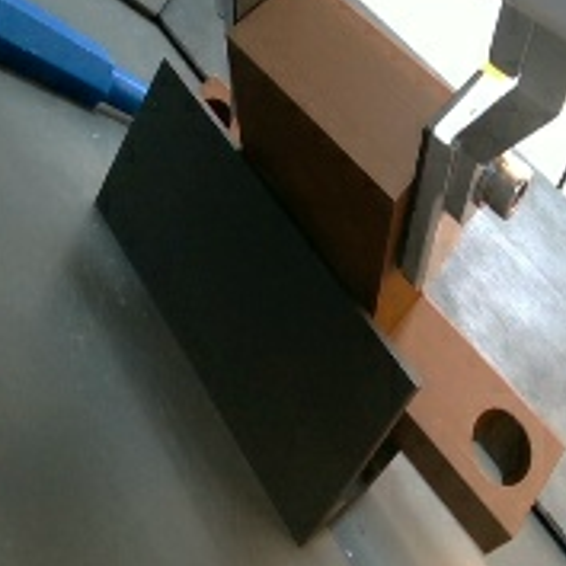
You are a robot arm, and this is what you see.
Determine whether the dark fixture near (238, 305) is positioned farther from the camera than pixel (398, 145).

Yes

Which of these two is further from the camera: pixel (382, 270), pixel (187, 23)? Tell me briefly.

Probably pixel (187, 23).

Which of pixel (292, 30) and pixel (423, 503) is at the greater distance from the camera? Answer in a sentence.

It's pixel (423, 503).

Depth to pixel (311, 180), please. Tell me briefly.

About 0.133 m from the camera.

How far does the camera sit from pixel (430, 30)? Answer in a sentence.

The depth is 0.573 m.

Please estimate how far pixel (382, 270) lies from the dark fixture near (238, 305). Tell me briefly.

Looks like 0.049 m.

